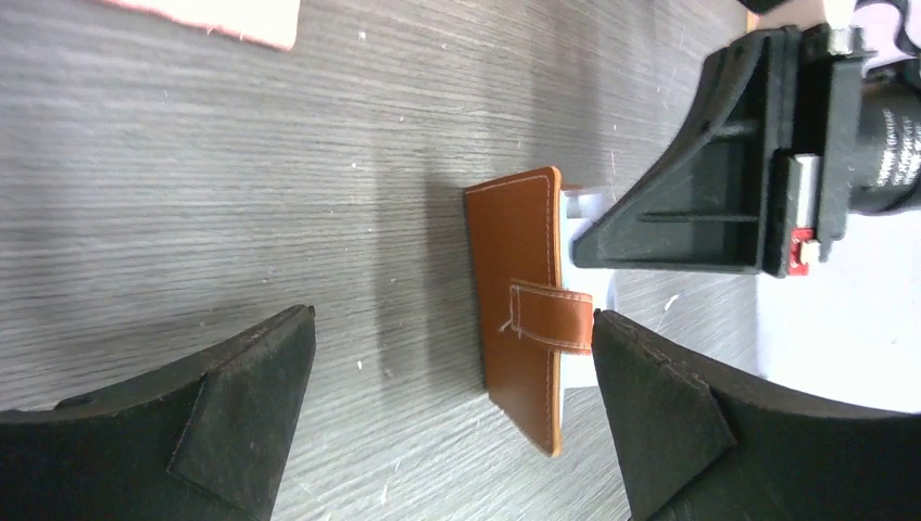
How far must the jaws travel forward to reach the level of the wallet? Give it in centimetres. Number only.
1.9
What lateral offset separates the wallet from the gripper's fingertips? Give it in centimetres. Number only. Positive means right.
+3.2
